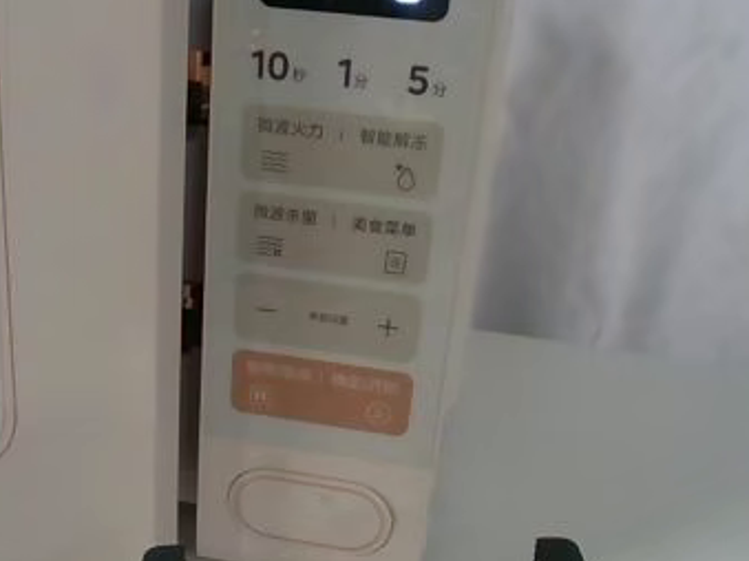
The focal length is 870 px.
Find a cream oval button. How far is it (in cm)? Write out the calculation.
Position in the image: (299, 506)
Edge pixels: (228, 495), (393, 525)
Size in the image = sqrt((393 - 228)**2 + (525 - 495)**2) = 168 px
True size ~ 5.7 cm
Depth = focal length * true size / size in the image = 870 * 5.7 / 168 = 29.5 cm
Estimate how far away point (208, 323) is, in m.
0.277
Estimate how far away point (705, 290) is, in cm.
60.8
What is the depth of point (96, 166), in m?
0.243
